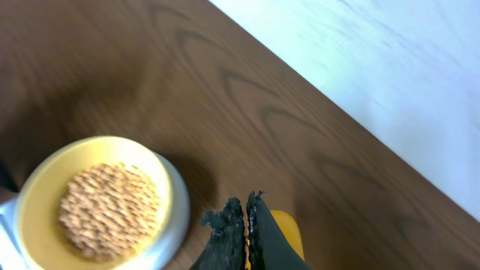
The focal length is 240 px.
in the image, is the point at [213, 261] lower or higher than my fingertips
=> Lower.
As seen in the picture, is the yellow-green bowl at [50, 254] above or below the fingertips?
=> Below.
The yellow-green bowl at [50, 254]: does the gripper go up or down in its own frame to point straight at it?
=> down
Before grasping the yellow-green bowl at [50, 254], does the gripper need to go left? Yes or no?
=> Yes.
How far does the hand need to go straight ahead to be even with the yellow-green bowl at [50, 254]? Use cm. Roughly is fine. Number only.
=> 6
